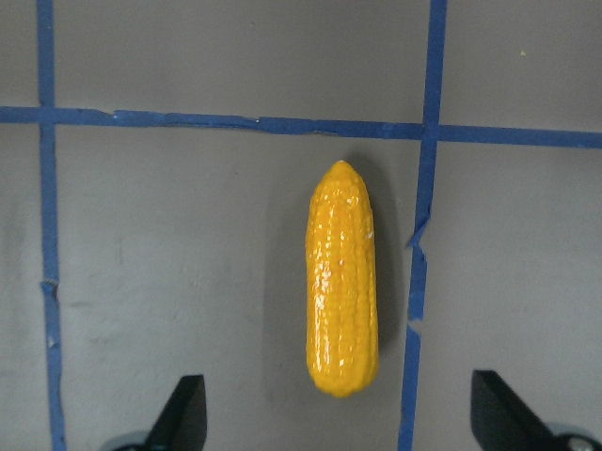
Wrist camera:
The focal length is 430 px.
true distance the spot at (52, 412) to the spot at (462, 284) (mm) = 274
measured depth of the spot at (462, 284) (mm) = 268
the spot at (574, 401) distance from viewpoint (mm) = 278
